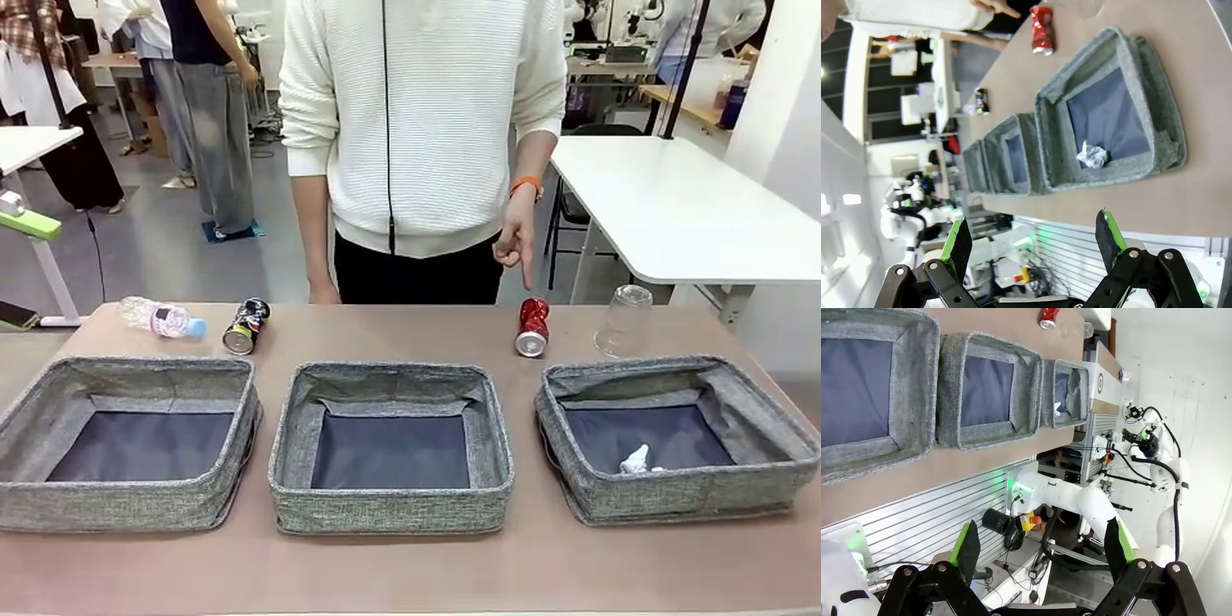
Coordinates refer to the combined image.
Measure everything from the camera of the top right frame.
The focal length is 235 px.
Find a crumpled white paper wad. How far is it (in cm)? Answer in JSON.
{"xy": [1093, 155], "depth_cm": 44.4}
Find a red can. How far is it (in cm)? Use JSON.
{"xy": [1042, 29], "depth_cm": 50.6}
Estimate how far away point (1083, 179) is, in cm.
49.0
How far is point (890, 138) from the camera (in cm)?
553.3
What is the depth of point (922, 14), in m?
0.595
